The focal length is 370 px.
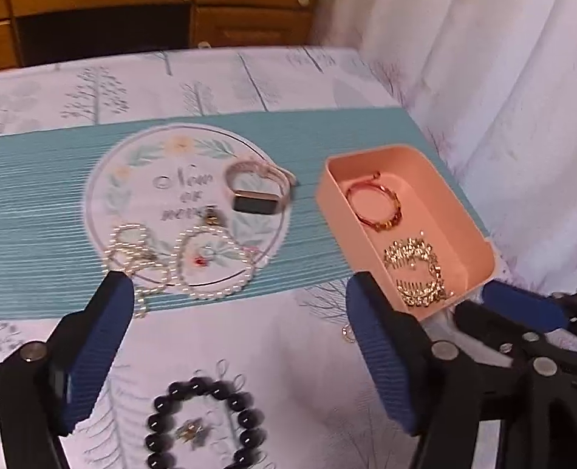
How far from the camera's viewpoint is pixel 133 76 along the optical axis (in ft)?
1.438

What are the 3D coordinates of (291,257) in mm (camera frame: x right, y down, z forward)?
(3, 21, 345)

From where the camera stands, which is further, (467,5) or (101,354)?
(467,5)

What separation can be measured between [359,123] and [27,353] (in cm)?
47.2

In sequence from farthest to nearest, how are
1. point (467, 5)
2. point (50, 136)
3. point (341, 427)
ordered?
1. point (467, 5)
2. point (50, 136)
3. point (341, 427)

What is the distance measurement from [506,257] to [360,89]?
0.370 meters

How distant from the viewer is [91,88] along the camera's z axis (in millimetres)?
409

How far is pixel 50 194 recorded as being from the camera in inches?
12.50

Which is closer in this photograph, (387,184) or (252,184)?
(252,184)

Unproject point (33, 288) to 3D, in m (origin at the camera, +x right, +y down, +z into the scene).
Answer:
(-0.217, 0.056, 0.267)

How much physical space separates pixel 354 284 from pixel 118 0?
3.133 ft

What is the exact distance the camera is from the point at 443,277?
36.6cm

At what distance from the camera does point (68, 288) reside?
27.7 cm

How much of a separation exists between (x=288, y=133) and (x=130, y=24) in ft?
2.255

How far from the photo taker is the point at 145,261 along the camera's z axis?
1.016 feet

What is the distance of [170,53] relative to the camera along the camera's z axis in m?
0.483

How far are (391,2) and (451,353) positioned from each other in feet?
2.475

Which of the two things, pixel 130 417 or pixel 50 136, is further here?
pixel 50 136

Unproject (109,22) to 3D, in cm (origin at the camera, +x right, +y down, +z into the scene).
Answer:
(-45.8, -54.2, 76.9)

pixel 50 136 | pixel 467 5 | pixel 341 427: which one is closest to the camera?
pixel 341 427

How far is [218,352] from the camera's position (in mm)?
284

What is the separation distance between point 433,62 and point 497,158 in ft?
0.712

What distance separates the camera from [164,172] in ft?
1.196
